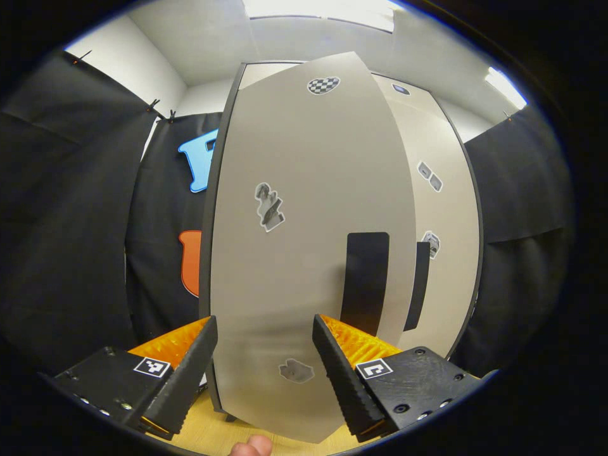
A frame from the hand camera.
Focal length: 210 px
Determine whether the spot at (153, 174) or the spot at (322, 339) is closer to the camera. The spot at (322, 339)
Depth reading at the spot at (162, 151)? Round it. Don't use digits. Seventy-four centimetres
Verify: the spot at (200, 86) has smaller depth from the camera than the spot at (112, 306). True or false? False
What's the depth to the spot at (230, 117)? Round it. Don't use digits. Twenty-nine centimetres
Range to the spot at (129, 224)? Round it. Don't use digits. Sixty centimetres
